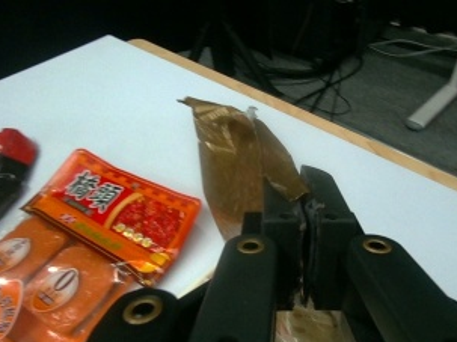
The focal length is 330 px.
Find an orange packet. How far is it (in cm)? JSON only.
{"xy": [130, 216], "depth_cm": 31.2}
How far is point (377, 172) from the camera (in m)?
0.342
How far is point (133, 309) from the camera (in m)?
0.058
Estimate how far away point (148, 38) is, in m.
1.425
